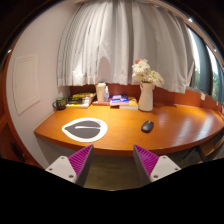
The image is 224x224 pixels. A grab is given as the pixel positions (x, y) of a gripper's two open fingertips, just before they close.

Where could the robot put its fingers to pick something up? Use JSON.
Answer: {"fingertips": [[140, 125], [153, 130]]}

